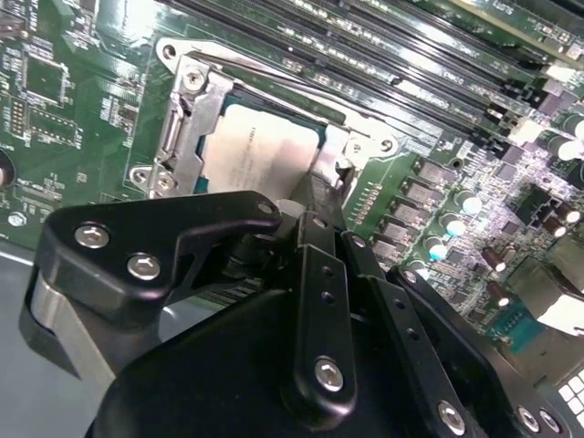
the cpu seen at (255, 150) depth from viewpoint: 15.0cm
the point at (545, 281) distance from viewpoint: 16.2cm
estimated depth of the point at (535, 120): 13.0cm
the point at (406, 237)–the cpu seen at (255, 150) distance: 8.4cm
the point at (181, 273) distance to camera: 9.5cm
